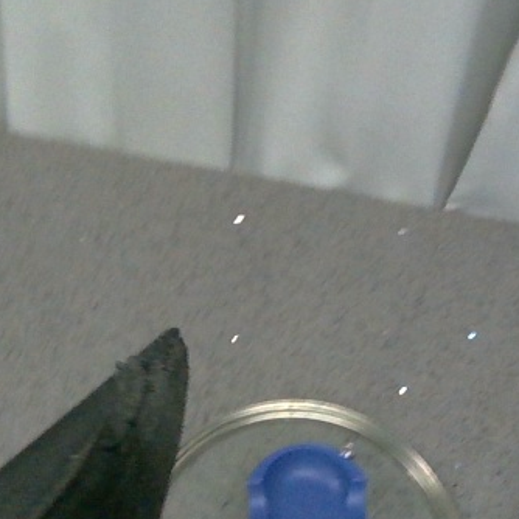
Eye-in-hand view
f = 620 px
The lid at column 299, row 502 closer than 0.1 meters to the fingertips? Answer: nope
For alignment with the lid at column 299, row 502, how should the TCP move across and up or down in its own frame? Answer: 0.028 meters left; 0.184 meters down
